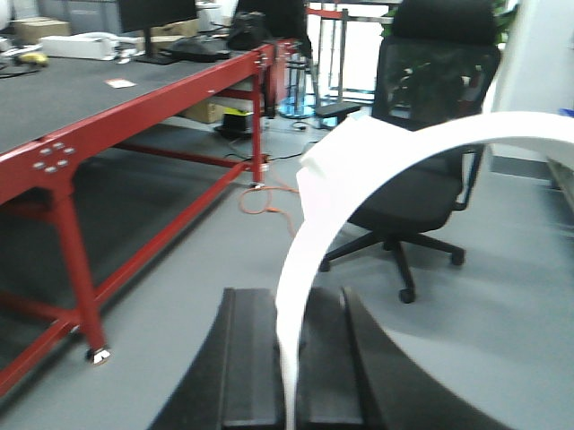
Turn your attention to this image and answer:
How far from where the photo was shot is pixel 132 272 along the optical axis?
174.4 cm

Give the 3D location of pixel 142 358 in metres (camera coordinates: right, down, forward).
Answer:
(-0.486, 0.534, 1.485)

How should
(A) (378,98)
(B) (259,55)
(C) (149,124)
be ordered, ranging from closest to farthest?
(C) (149,124)
(A) (378,98)
(B) (259,55)

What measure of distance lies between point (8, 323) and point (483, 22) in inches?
83.17

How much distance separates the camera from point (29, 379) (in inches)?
55.64

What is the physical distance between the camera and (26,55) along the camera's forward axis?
5.704ft

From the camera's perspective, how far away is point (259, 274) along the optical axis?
74.53 inches

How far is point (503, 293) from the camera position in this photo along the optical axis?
1810 millimetres

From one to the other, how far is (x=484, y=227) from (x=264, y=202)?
1.155 m

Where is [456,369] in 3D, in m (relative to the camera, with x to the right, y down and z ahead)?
(0.546, 0.559, 1.461)

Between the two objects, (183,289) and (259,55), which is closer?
(183,289)

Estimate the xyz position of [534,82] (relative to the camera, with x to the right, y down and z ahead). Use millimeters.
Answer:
(1422, -670, 2594)

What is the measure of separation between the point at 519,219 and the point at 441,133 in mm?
2534

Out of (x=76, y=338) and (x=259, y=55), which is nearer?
(x=76, y=338)

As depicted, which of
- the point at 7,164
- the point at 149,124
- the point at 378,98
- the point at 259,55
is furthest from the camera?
the point at 259,55

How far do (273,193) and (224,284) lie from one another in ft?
2.784

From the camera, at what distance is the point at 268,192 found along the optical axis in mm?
2593

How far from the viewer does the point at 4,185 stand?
3.286 feet

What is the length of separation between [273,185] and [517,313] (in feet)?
4.782

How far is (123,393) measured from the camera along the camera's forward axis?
136.3 centimetres

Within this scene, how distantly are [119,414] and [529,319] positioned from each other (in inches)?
57.22

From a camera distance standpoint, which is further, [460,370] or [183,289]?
[183,289]

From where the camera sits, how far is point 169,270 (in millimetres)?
1918
